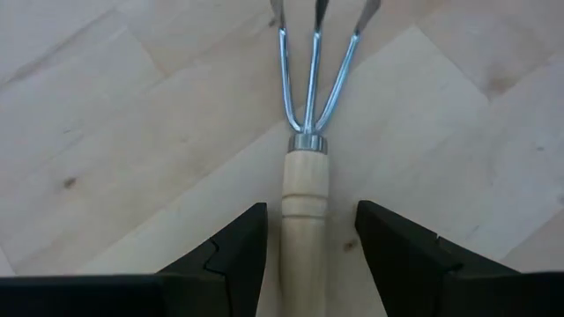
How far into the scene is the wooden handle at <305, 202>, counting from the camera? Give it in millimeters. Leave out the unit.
97

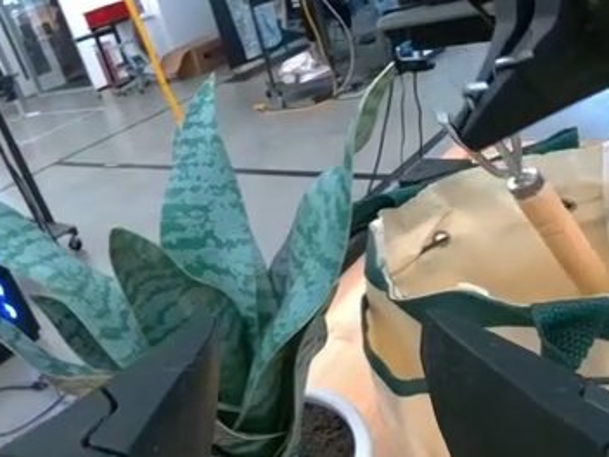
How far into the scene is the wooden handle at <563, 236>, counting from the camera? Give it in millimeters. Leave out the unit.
279

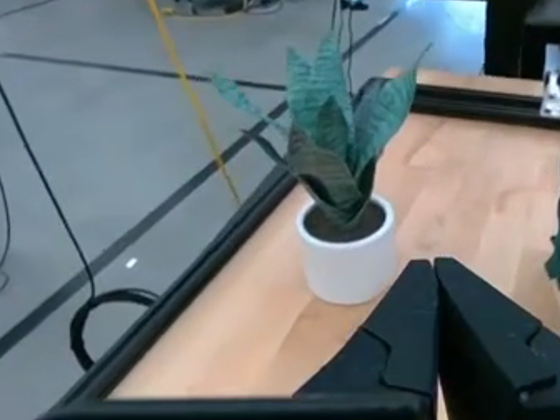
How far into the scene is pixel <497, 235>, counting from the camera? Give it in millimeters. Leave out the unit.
575

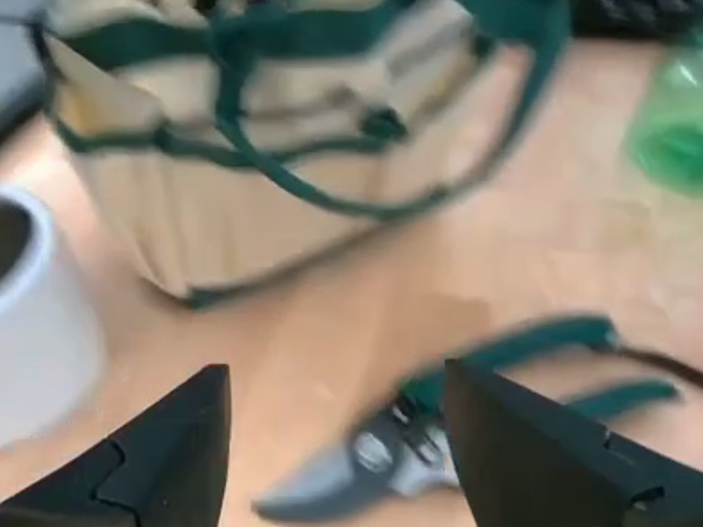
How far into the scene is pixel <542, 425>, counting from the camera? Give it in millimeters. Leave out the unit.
79

